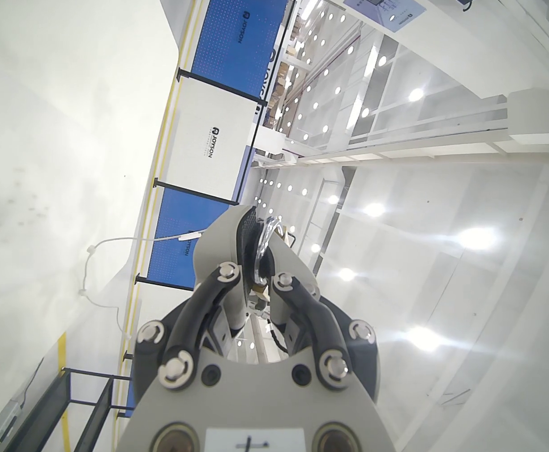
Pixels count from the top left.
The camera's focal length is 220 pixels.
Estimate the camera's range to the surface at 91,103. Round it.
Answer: 24 centimetres.
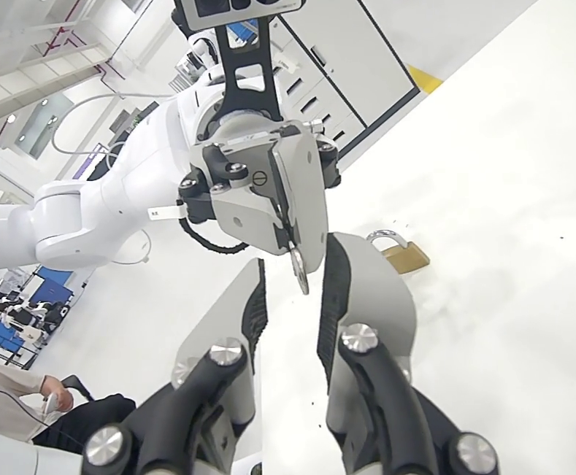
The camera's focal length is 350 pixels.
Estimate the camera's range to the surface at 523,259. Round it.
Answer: 28 centimetres.
